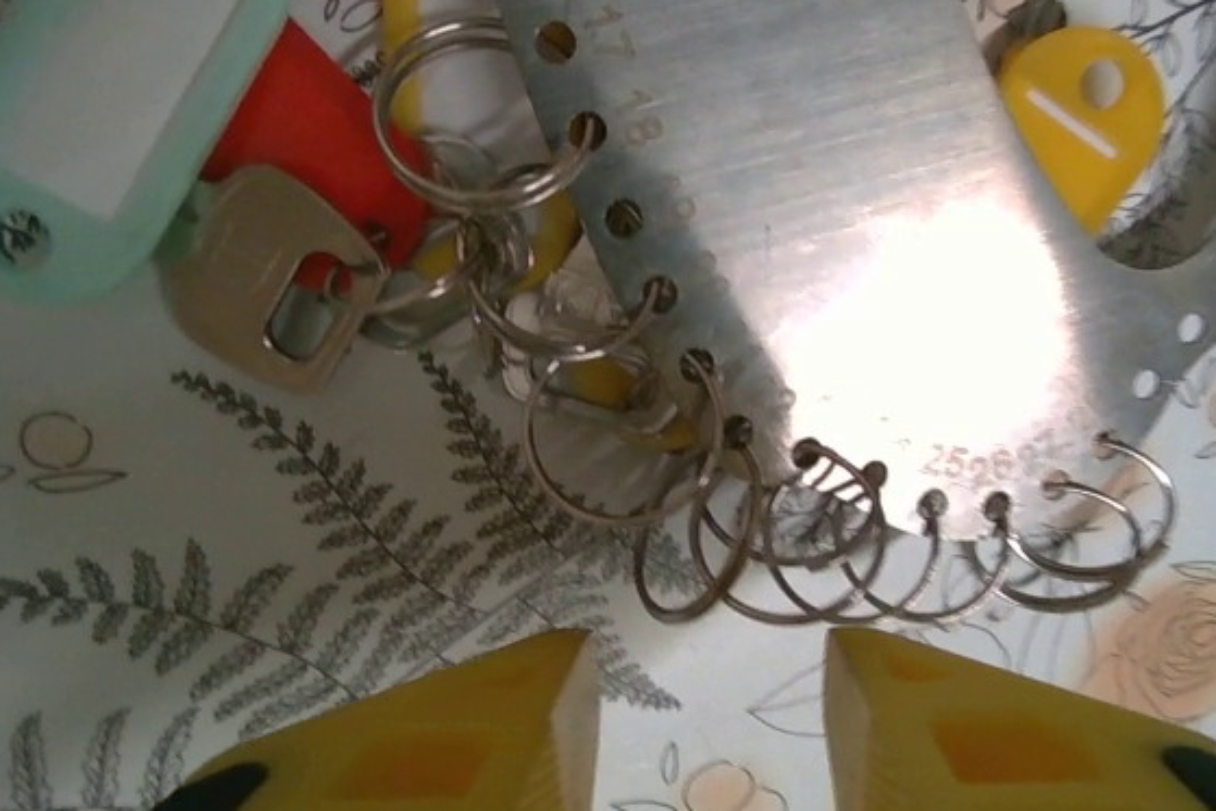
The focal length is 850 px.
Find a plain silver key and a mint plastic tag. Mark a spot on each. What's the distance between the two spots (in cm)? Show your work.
Plain silver key: pixel (266, 279), depth ≈ 9.7 cm
Mint plastic tag: pixel (125, 72), depth ≈ 9.1 cm
Offset across the image ≈ 2.5 cm
Depth offset = 9.7 - 9.1 = 0.6 cm
Straight-line distance = sqrt(offset across the image^2 + depth offset^2) = sqrt(2.5^2 + 0.6^2) = 2.6 cm
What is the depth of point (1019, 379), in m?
0.11
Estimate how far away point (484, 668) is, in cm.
8.1
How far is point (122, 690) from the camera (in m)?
0.11
